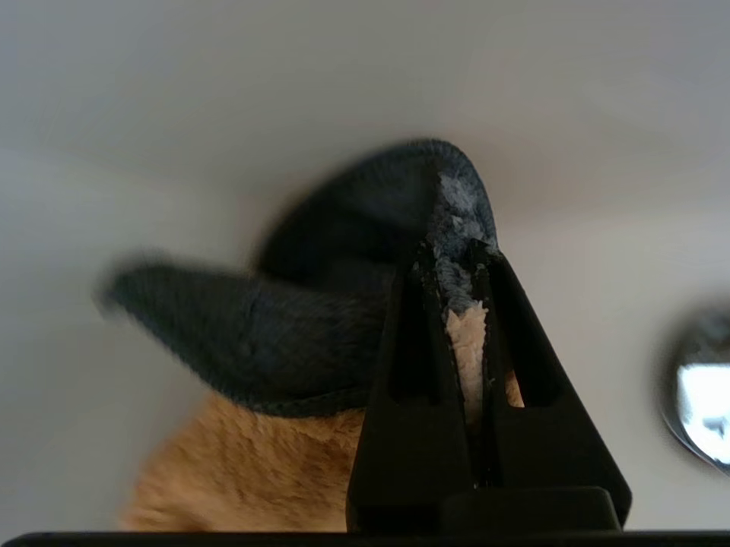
I need to know: is the spot at pixel 701,451 over 0.3 m from the camera? Return a boolean.
=> false
How far away from the viewer does the spot at pixel 625,358 sit? Round it.
=> 0.19 m
What distance is there between the spot at pixel 723,212 and the spot at pixel 625,358? Round it.
=> 0.07 m
dist the spot at pixel 622,194 to the spot at pixel 677,510? Round it.
=> 0.13 m
